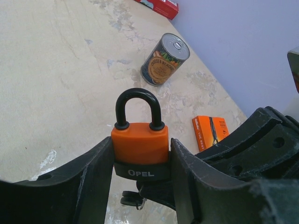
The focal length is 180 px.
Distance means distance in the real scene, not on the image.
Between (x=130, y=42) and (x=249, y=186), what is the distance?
511 millimetres

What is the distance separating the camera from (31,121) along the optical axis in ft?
0.978

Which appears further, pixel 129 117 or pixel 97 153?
pixel 129 117

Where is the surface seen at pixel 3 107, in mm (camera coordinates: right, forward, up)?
(-238, 287, 9)

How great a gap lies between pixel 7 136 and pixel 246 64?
2.099ft

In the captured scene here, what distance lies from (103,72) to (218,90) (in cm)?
38.0

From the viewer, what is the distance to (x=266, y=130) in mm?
134

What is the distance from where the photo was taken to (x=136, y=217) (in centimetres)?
31.2

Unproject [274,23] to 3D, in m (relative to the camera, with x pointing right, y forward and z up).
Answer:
(0.337, 0.495, 0.249)

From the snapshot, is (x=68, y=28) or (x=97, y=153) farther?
(x=68, y=28)

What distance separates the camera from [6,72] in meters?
0.312

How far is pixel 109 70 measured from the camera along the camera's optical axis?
42.0 cm

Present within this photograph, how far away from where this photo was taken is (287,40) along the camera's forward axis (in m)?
0.493

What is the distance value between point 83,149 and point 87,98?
4.04 inches

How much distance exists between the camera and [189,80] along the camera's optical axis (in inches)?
21.55

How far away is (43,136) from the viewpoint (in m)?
0.297

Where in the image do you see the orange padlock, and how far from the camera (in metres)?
[140,142], 0.129 metres

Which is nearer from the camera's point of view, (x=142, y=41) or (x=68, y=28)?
(x=68, y=28)
